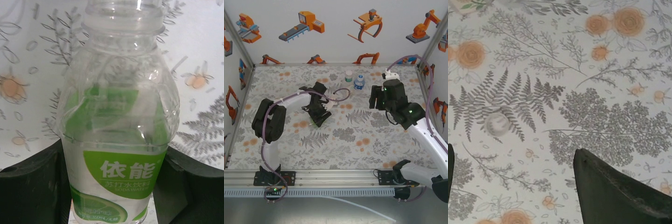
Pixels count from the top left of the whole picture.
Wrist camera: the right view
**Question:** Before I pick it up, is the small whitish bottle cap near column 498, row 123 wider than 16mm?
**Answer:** yes

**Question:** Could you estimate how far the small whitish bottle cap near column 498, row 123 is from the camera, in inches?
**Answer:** The depth is 15in.

